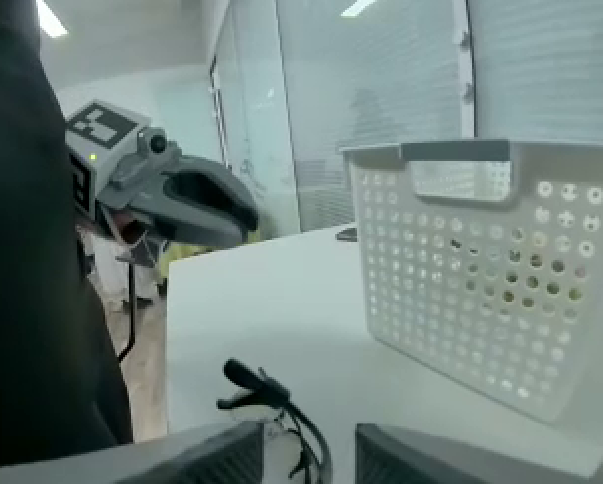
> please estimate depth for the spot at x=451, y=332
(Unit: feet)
0.8
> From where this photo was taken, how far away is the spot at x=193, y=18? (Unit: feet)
10.9
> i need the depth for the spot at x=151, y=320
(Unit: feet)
7.1
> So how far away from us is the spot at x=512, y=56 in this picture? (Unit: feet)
1.4
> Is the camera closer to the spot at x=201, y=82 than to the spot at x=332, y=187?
No
